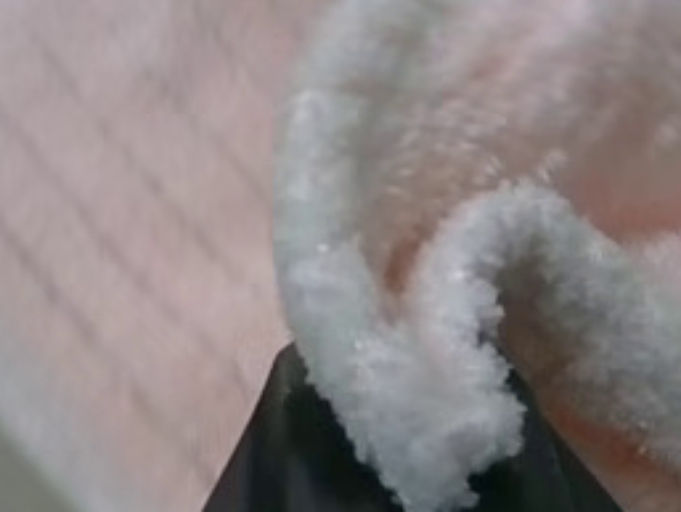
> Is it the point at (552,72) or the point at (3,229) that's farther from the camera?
the point at (3,229)
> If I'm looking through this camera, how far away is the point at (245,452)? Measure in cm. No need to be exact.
~7 centimeters
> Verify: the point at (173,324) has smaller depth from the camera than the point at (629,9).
nope
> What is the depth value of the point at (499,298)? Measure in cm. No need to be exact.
~8 centimeters
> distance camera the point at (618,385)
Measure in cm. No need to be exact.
~8 centimeters
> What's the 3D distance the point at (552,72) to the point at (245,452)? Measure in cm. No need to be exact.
~4 centimeters
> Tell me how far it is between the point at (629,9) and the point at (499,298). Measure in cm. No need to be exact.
~3 centimeters
